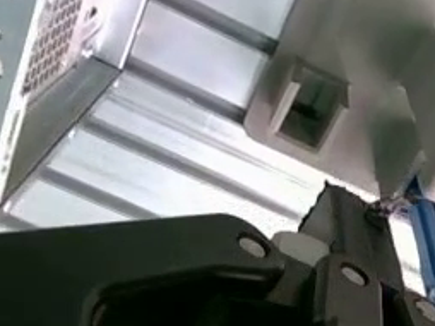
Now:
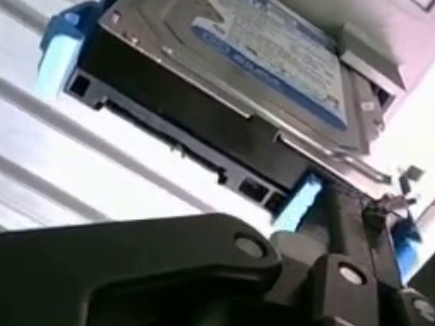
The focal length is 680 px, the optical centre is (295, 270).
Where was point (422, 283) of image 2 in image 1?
out of view
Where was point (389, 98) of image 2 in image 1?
out of view
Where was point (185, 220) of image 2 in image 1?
on the gripper
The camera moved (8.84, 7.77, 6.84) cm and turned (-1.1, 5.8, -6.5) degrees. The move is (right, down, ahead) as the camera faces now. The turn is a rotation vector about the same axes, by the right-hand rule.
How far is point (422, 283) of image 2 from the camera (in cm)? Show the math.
In image 1: out of view, so can't triangulate
Depth ≈ 137.5 cm
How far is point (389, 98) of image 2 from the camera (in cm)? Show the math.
In image 1: out of view, so can't triangulate
Depth ≈ 29.1 cm
